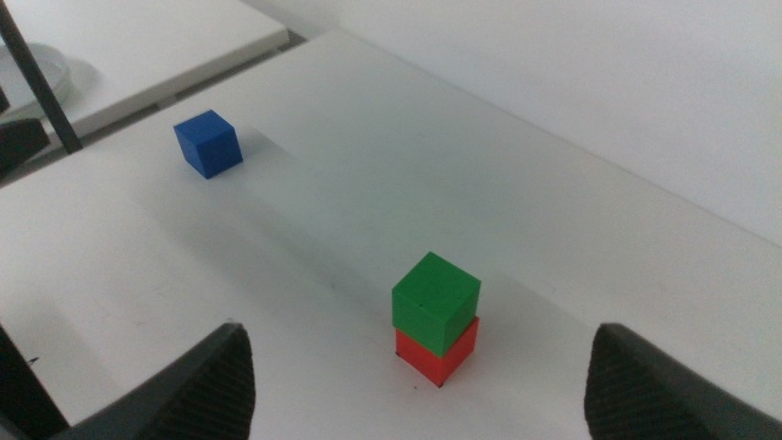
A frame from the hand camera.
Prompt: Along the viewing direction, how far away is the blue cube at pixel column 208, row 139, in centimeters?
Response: ~61.9 centimeters.

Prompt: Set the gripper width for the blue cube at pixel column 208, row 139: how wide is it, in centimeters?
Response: ~6.5 centimeters.

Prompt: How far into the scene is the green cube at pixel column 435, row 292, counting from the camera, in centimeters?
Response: ~41.4 centimeters.

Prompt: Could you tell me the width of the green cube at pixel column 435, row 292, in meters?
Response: ~0.063 meters.

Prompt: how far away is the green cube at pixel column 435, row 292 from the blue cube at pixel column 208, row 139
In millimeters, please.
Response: ~345 millimeters.

